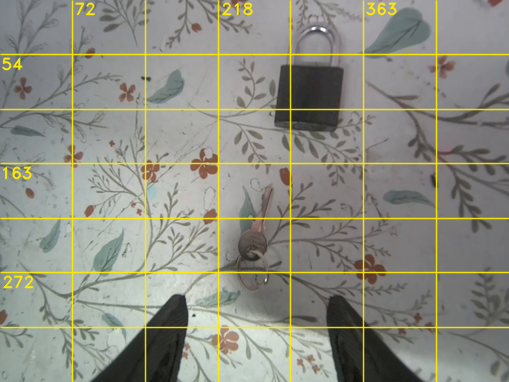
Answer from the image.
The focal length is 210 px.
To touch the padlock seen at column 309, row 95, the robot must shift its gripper 0.027 meters to the right, 0.077 meters up and 0.050 meters forward.
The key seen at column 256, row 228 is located 0.039 meters from the end effector's fingertips.
